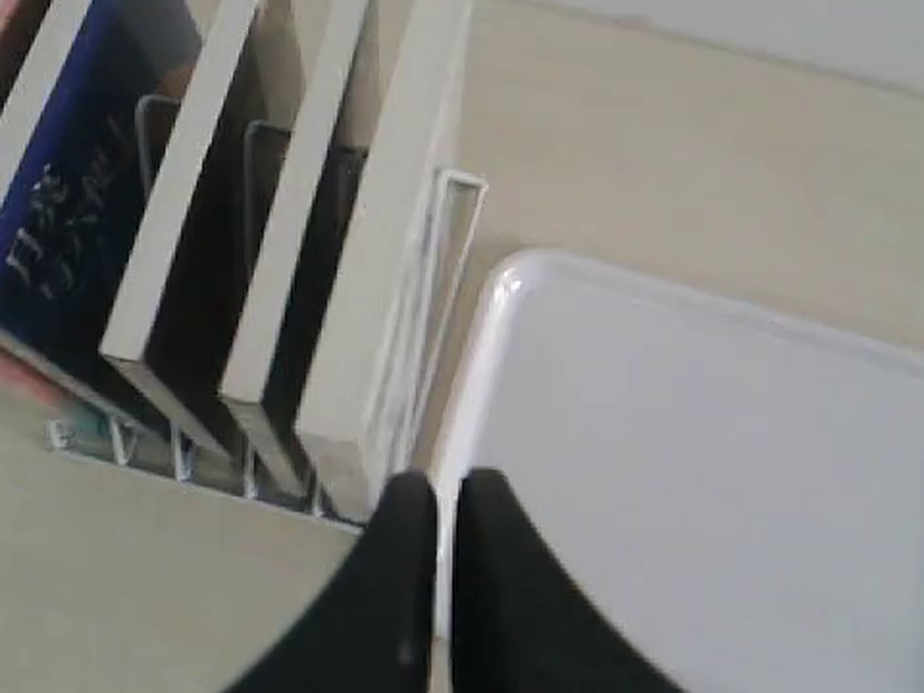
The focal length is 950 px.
* **the tray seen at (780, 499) L/R of the gripper:** right
* **gripper tip distance to the blue book seen at (31, 258):** 22 cm
* **the tray approach-axis distance ahead of gripper:** 28 cm
